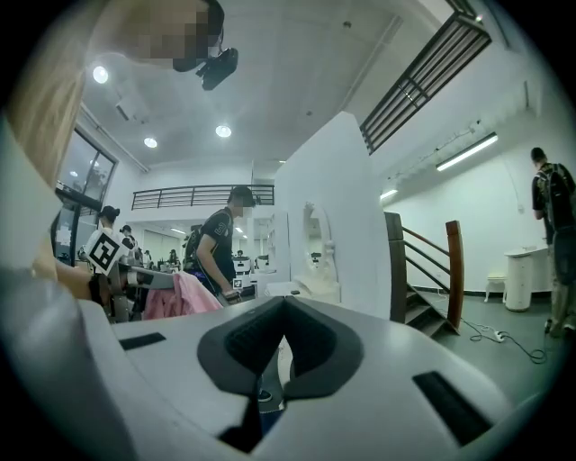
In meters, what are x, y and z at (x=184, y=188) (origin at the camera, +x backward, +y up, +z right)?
(-4.791, 1.709, -4.306)

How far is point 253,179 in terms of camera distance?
591.6 cm

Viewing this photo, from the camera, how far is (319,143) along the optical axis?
1170 millimetres

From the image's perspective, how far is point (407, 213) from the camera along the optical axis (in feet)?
8.769

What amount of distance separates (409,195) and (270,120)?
5.211 metres

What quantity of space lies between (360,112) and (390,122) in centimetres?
359.7

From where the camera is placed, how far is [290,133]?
16.545 ft

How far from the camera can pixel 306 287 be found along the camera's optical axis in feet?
3.662

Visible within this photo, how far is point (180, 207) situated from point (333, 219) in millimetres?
6040

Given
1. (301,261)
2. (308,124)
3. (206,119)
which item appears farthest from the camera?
(308,124)

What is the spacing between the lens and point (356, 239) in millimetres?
744

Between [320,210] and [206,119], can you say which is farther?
[206,119]

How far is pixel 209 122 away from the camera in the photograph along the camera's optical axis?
3.902m

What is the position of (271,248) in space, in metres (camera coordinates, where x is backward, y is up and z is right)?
(-2.936, -0.409, -0.358)

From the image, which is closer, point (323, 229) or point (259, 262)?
point (323, 229)

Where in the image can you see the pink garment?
(178, 298)

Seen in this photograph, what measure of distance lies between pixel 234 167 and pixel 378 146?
5514 mm

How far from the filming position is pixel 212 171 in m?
5.299
